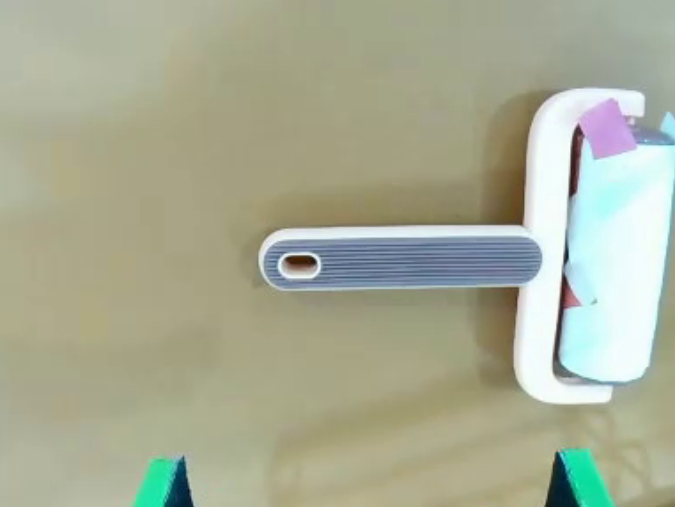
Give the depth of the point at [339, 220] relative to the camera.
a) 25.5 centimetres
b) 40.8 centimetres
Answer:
a) 25.5 centimetres
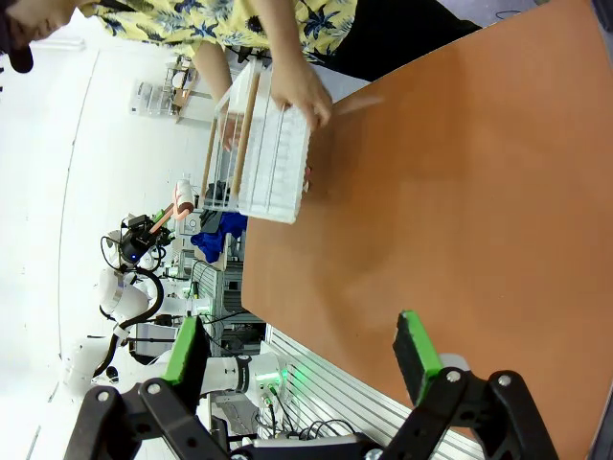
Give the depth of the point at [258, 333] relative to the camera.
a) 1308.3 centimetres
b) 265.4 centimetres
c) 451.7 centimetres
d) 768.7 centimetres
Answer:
b) 265.4 centimetres
